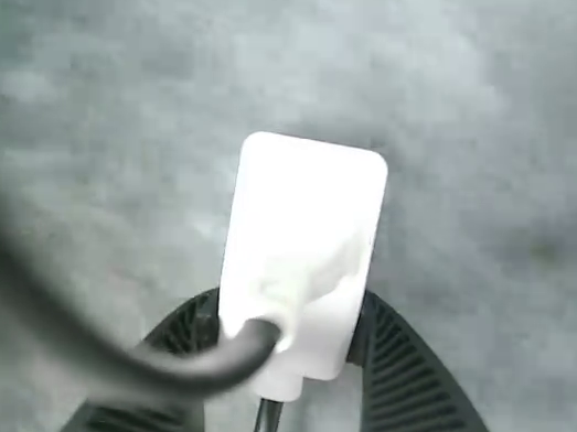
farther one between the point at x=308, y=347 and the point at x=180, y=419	point at x=308, y=347
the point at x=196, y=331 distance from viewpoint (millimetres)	110
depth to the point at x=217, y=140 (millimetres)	119
